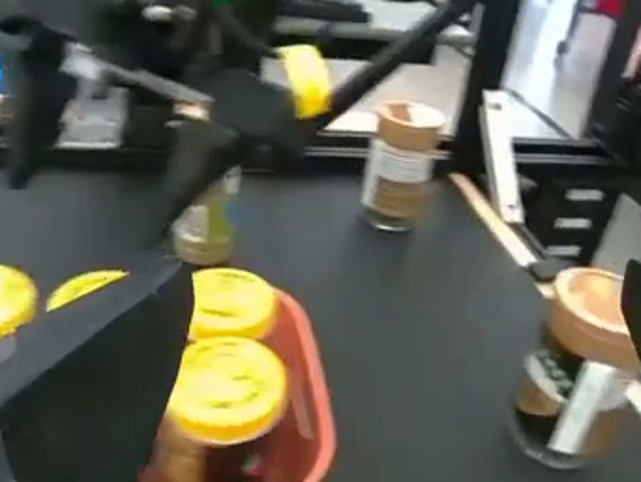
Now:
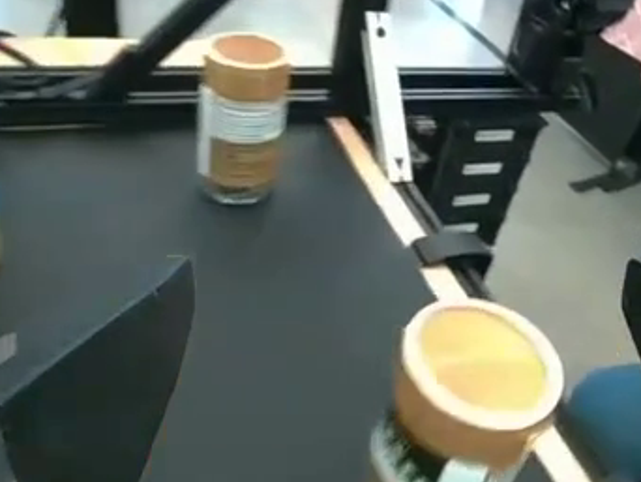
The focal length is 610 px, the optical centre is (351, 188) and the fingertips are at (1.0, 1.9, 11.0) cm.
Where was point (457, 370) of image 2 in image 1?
[589, 300]
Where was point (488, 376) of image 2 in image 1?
[609, 307]
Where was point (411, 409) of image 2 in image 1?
[561, 324]
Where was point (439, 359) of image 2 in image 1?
[579, 294]
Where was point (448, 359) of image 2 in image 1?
[585, 294]
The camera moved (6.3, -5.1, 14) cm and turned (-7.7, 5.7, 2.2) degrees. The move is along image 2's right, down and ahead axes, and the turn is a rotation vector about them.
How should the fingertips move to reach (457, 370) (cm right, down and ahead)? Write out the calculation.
Same point in image 1: (589, 300)
Lens distortion: small
Without the rotation = (589, 300) rotated by (7.7, -5.7, -2.2) degrees = (521, 207)
Parallax in y = 207 - 370 = -163 px
Pixels from centre = 207 - 188 = 19 px
Depth = (focal length * move down - pixels from centre * move ahead) / parallax = (610 * (-5.1) - 19 * 14) / (-163) = (-3111 - 266) / (-163) = -3377 / (-163) = 20.7 cm
Right of the camera = (x - centre x) * depth / focal length = (457 - 351) * 20.7 / 610 = 3.6 cm
Down from the camera = (y - centre y) * depth / focal length = (370 - 188) * 20.7 / 610 = 6.2 cm
Offset = (right, down, depth) - fingertips = (3.6, 6.2, 20.7) - (1.0, 1.9, 11.0) = (2.6, 4.3, 9.7) cm
If I closed now, would that point be between the fingertips? no
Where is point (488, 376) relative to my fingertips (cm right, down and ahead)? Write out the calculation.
Same point in image 1: (609, 307)
Lens distortion: small
Without the rotation = (609, 307) rotated by (7.7, -5.7, -2.2) degrees = (539, 213)
Parallax in y = 213 - 376 = -163 px
Pixels from centre = 213 - 188 = 25 px
Depth = (focal length * move down - pixels from centre * move ahead) / parallax = (610 * (-5.1) - 25 * 14) / (-163) = (-3111 - 350) / (-163) = -3461 / (-163) = 21.2 cm
Right of the camera = (x - centre x) * depth / focal length = (488 - 351) * 21.2 / 610 = 4.8 cm
Down from the camera = (y - centre y) * depth / focal length = (376 - 188) * 21.2 / 610 = 6.5 cm
Offset = (right, down, depth) - fingertips = (4.8, 6.5, 21.2) - (1.0, 1.9, 11.0) = (3.8, 4.6, 10.2) cm
If I closed now, would that point be between the fingertips? no
